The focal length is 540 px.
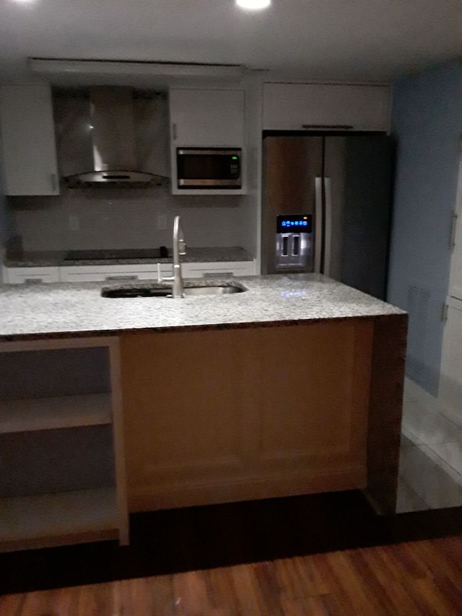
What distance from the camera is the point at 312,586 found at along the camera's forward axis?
6.31 ft

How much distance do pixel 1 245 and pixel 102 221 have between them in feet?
2.91

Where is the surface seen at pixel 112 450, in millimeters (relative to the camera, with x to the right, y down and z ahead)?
(-508, 611, 2311)

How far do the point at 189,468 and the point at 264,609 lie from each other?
2.28 feet

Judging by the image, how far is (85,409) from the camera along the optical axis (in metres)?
2.06

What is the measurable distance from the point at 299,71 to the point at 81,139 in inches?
69.5

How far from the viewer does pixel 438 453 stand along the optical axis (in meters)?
2.94

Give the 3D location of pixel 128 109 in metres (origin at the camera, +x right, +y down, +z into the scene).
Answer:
(-0.75, -1.46, 3.97)

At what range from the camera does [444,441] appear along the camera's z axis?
3.09 m

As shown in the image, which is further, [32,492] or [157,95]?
[157,95]

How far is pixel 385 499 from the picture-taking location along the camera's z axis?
7.66 ft

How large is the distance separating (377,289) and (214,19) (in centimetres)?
239

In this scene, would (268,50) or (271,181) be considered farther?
(271,181)

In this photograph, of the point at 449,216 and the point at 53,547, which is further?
the point at 449,216

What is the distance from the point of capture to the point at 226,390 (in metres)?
2.34

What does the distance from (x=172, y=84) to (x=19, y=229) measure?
1.67 meters

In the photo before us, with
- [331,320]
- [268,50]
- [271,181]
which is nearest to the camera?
[331,320]

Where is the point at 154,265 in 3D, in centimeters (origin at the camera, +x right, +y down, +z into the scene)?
(-57, -31, 399)

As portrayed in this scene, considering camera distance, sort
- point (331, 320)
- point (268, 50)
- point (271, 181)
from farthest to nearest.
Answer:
point (271, 181), point (268, 50), point (331, 320)

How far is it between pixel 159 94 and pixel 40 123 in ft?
3.11

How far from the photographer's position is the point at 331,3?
7.50ft

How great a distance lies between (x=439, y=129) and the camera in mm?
3486

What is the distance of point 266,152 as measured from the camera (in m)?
3.78
